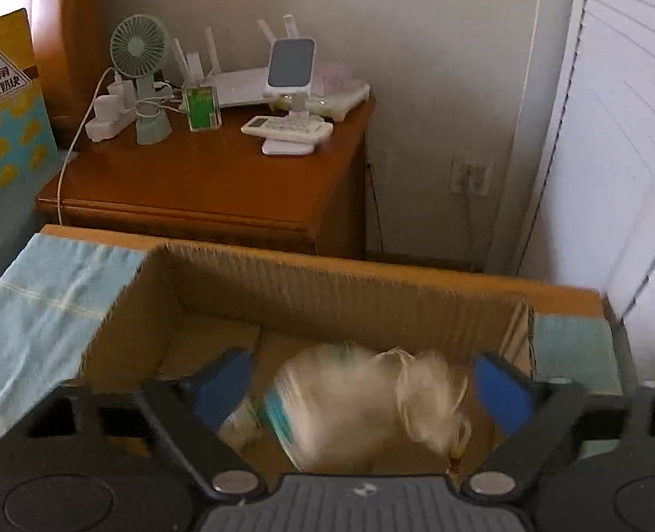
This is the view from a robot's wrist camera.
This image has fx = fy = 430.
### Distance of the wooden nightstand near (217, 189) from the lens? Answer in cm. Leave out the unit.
53.7

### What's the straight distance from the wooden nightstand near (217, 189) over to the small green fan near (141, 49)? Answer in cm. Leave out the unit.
28.1

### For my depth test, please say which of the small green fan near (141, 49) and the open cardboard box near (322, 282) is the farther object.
small green fan

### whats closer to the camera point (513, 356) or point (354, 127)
point (513, 356)

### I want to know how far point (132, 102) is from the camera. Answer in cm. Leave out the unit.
69.8

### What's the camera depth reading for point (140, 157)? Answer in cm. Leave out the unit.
62.3

